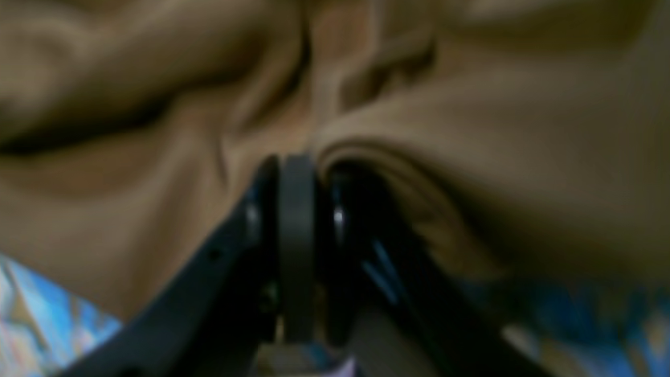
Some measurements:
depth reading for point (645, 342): 7 inches
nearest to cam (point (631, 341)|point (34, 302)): point (631, 341)
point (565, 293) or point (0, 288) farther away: point (0, 288)
